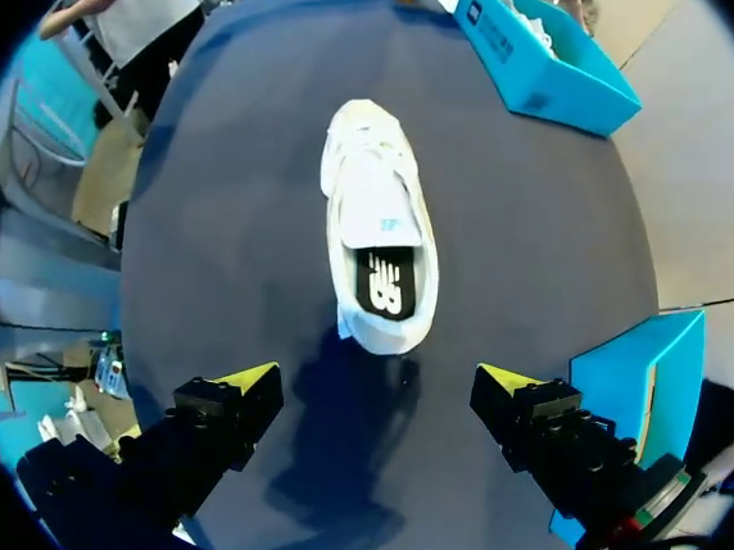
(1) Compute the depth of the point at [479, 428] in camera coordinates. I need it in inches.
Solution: About 10.8 in
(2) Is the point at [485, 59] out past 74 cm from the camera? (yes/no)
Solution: No
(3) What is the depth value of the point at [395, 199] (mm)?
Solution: About 219 mm
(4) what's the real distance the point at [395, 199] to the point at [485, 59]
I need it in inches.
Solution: About 16.8 in
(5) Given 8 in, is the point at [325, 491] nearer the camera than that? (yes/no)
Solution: No
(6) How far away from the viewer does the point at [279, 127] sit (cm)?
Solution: About 32.6 cm
